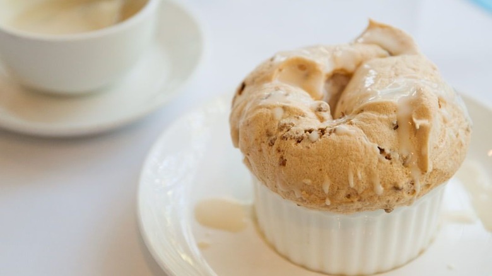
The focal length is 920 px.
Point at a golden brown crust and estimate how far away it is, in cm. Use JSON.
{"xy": [357, 125], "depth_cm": 39.9}
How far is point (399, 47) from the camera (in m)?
0.452
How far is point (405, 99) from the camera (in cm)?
40.4
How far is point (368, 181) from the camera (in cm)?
38.9
